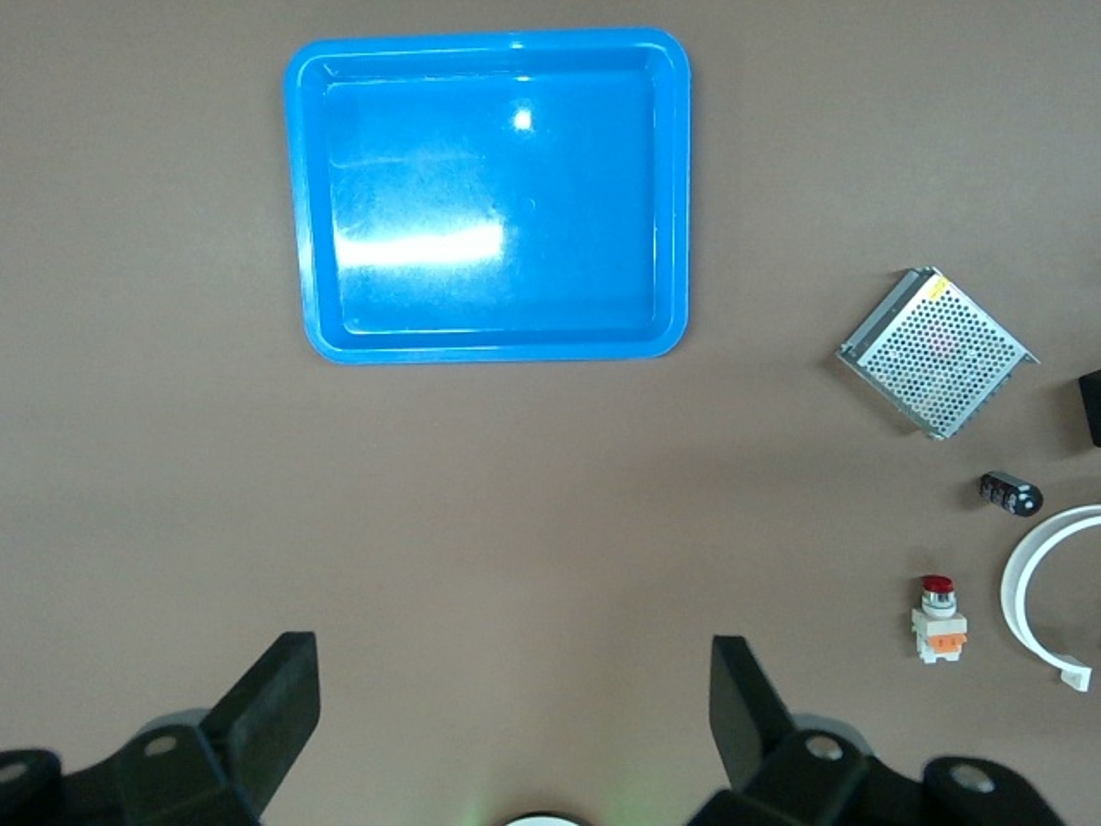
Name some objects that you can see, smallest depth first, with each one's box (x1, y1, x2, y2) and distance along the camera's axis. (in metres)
- metal power supply: [838, 267, 1039, 439]; 0.562 m
- black cylindrical part: [979, 472, 1044, 516]; 0.575 m
- blue plastic tray: [286, 29, 690, 363]; 0.582 m
- white curved plastic part: [1001, 506, 1101, 692]; 0.616 m

